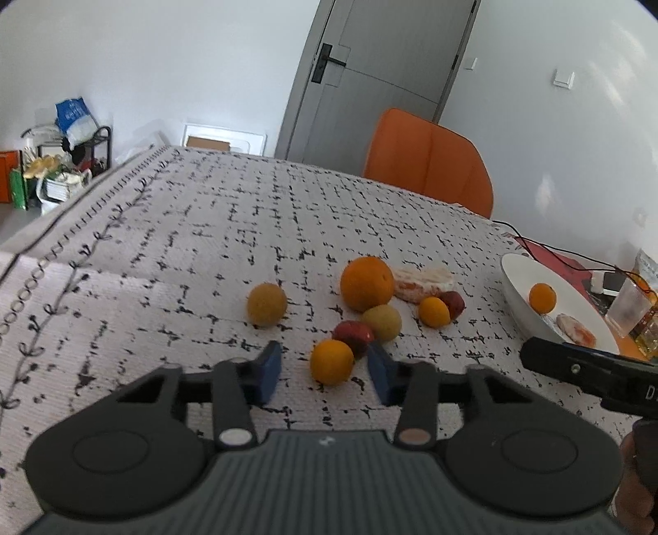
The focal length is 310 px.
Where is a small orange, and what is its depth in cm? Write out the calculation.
Location: (366, 279)
Opposite edges: (340, 292), (391, 273)
Apparent size = √((391 - 340)² + (292 - 273)²) = 54 px
True size ≈ 4.0 cm
Distance from the camera = focal length · true size / apparent size = 310 · 4.0 / 54 = 23.0 cm
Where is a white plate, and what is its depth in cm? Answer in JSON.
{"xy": [522, 272], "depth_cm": 33.7}
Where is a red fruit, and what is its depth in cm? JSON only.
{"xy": [357, 335], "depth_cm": 17.4}
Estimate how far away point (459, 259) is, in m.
0.36
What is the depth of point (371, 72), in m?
1.39
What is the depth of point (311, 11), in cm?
113.2
